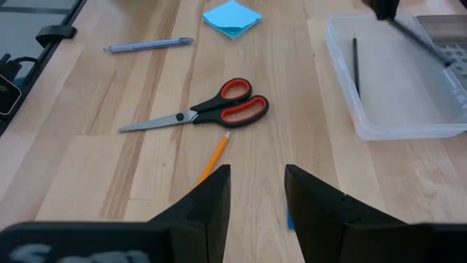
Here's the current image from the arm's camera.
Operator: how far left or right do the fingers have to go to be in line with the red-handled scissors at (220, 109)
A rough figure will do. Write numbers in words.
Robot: Left one inch.
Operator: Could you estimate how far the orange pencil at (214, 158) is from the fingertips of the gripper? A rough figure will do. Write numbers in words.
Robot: Seven inches.
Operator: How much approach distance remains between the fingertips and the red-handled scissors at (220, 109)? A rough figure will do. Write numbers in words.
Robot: Eight inches.
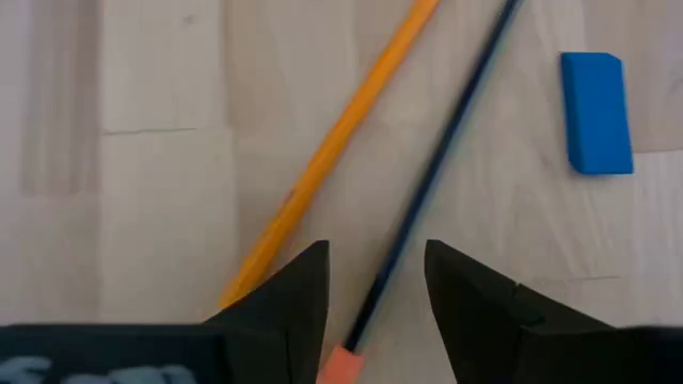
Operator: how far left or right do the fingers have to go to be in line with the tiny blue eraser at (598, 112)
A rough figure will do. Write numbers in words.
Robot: Right three inches.
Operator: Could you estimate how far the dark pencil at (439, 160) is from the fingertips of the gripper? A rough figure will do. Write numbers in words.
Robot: Two inches.
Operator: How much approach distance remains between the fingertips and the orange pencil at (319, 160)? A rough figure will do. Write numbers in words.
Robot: One inch.
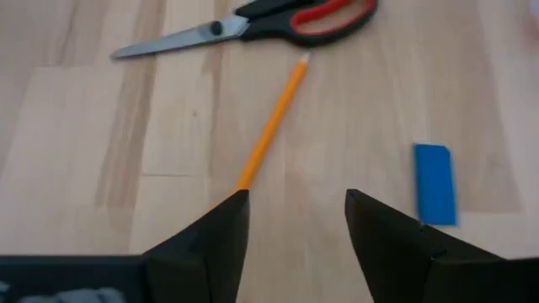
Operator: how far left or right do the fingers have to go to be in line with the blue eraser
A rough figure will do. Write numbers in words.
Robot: Right three inches.
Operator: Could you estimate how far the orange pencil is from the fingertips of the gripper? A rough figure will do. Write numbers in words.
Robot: Three inches.
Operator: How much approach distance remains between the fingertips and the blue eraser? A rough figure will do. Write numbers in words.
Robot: Two inches.
